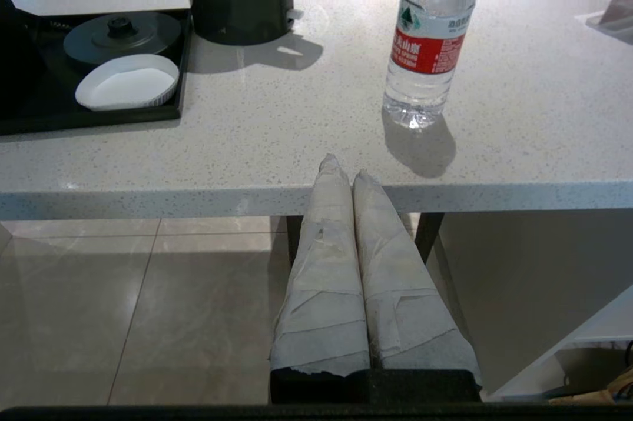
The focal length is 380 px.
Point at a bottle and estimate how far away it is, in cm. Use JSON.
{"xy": [432, 17], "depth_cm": 28.9}
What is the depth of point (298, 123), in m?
0.36
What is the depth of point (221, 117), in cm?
36.4
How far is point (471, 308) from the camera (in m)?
1.03
